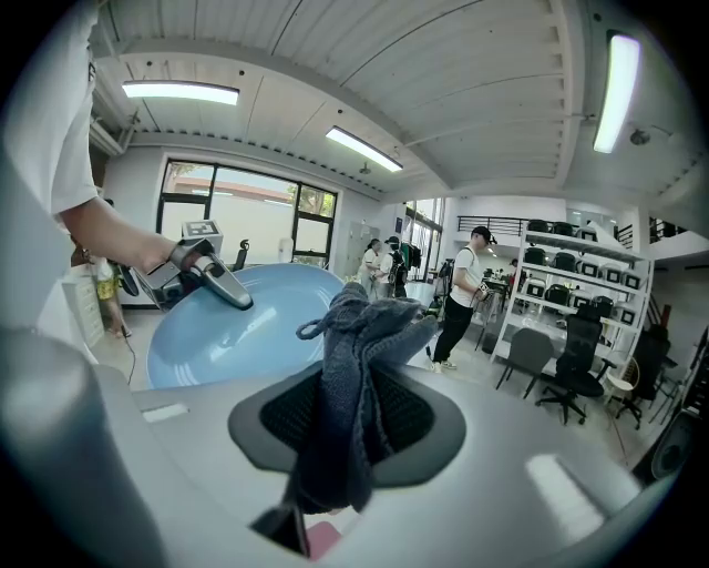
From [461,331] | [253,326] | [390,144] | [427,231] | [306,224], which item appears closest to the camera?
[253,326]

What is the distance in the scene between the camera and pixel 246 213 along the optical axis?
273.7 cm

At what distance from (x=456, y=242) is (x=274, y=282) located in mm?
6671

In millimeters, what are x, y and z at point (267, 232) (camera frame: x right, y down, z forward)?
(-1643, -911, 3038)

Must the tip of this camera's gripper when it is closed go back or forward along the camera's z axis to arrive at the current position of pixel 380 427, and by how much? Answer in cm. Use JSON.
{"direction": "back", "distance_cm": 2.9}

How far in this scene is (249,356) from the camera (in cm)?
15.6

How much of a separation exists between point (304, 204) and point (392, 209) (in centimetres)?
245.5

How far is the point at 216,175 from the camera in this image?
2246mm

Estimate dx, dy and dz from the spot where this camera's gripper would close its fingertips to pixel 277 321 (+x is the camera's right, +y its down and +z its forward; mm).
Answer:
(-88, 2, 96)

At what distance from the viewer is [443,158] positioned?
2091 millimetres

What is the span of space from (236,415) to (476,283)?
1815 millimetres

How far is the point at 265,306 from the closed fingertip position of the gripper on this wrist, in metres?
0.164

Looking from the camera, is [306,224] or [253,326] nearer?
[253,326]

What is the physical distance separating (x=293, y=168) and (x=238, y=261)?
1.990 metres

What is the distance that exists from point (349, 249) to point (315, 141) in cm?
204.0

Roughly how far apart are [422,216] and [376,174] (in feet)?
8.372

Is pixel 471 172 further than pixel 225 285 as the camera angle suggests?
Yes

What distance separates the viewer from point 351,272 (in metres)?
3.494

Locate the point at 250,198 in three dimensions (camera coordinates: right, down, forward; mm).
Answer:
(-1898, -1530, 2723)

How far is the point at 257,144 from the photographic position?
2224 millimetres

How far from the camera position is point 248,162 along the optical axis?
2333 millimetres

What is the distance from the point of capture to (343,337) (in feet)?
0.309

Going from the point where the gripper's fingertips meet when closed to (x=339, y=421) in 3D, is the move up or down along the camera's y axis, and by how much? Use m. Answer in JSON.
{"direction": "down", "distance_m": 0.029}

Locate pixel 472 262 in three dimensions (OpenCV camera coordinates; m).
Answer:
(1.153, -0.156, 1.388)

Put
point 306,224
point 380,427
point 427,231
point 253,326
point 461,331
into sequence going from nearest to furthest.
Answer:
point 380,427, point 253,326, point 461,331, point 306,224, point 427,231

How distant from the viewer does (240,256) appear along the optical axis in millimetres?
2303
